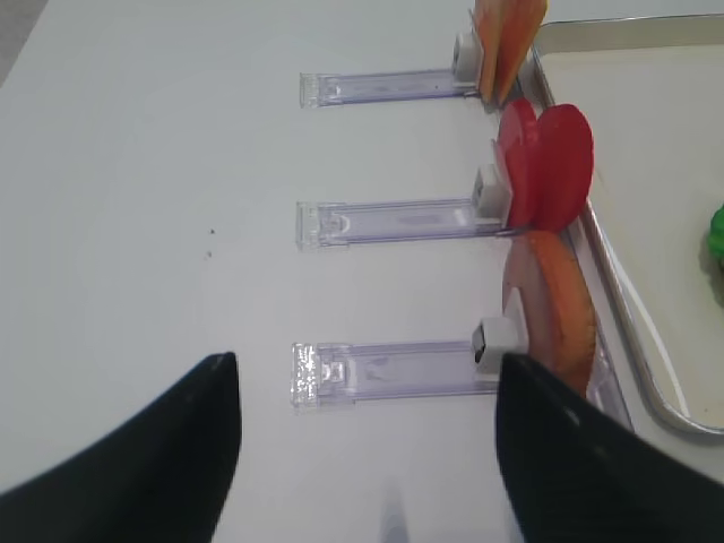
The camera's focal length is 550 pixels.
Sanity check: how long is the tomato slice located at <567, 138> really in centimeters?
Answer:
7.7 cm.
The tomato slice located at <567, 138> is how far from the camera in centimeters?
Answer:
33.1 cm.
